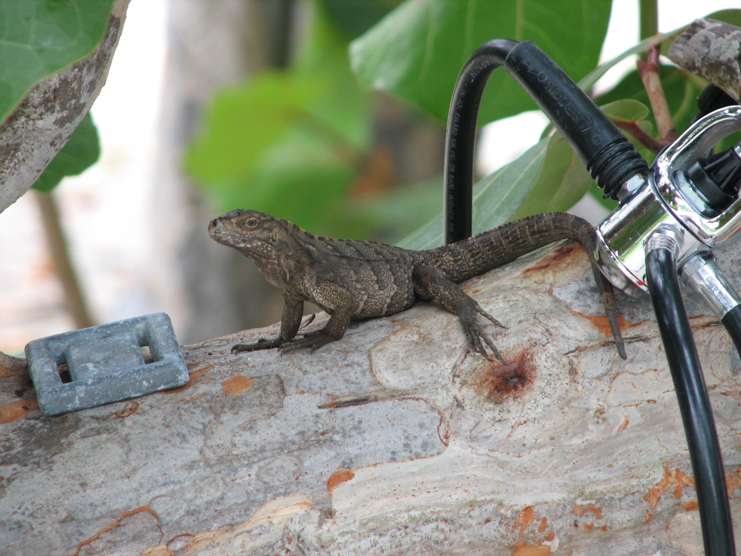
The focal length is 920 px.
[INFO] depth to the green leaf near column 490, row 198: 52 cm.
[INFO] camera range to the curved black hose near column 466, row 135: 47 cm.
